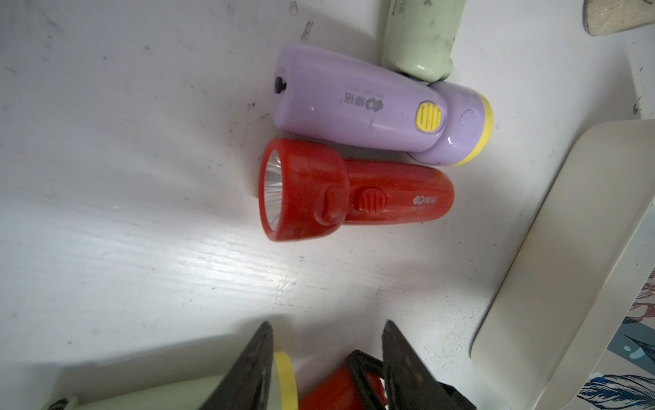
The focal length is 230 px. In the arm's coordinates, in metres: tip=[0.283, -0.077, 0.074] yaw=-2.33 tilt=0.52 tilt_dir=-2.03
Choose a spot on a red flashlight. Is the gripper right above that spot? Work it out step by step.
Red flashlight: pixel (319, 191)
Spot straight below the gripper: (280, 257)
Error right in the image: about 0.006 m
Error up in the image: about 0.051 m
Image right, in the arm's axes = (cos(yaw), sin(yaw)) = (cos(-2.33), sin(-2.33)) = (-0.688, -0.725)
Image up, in the arm's axes = (-sin(yaw), cos(yaw)) = (0.725, -0.688)
Move = error right * image right + error up * image up = 0.006 * (-0.688, -0.725) + 0.051 * (0.725, -0.688) = (0.033, -0.039) m
Goal = tip + move = (0.283, -0.077) + (0.033, -0.039) = (0.316, -0.116) m
Distance to move = sqrt(0.033^2 + (-0.039)^2) = 0.051 m
Lined up (within 0.02 m)? 0.051 >= 0.02, so no
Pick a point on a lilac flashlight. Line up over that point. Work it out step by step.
Lilac flashlight: pixel (342, 100)
Spot straight below the gripper: (280, 257)
Error right in the image: about 0.019 m
Error up in the image: about 0.084 m
Image right, in the arm's axes = (cos(yaw), sin(yaw)) = (cos(-2.33), sin(-2.33)) = (-0.688, -0.725)
Image up, in the arm's axes = (-sin(yaw), cos(yaw)) = (0.725, -0.688)
Move = error right * image right + error up * image up = 0.019 * (-0.688, -0.725) + 0.084 * (0.725, -0.688) = (0.048, -0.072) m
Goal = tip + move = (0.283, -0.077) + (0.048, -0.072) = (0.331, -0.149) m
Distance to move = sqrt(0.048^2 + (-0.072)^2) = 0.087 m
Lined up before the move (within 0.02 m)? 0.087 >= 0.02, so no
